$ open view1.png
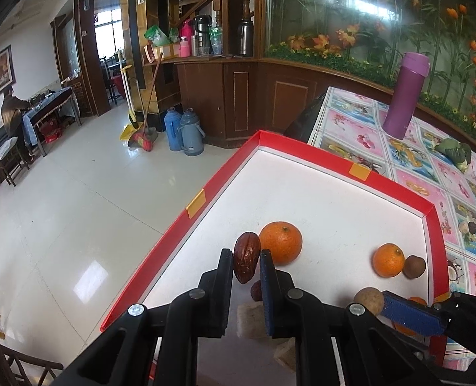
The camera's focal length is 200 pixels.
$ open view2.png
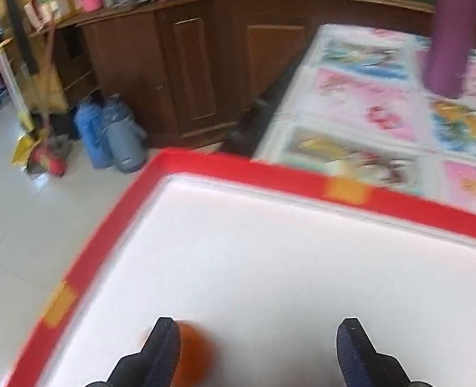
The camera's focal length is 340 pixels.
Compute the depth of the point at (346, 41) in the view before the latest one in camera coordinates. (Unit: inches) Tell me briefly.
Maybe 33.6 inches.
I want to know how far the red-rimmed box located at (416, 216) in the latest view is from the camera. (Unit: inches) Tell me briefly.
8.1 inches from the camera.
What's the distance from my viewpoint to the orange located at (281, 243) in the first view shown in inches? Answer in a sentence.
The depth is 5.3 inches.
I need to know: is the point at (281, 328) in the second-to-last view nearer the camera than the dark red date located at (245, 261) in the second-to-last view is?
Yes
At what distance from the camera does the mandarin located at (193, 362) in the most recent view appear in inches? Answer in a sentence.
The mandarin located at (193, 362) in the most recent view sits about 5.4 inches away.
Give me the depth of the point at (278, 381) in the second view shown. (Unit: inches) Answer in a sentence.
The depth is 5.8 inches.
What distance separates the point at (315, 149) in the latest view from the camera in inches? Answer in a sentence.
The camera is 11.5 inches from the point at (315, 149) in the latest view.
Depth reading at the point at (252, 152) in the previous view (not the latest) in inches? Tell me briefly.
Around 9.7 inches.
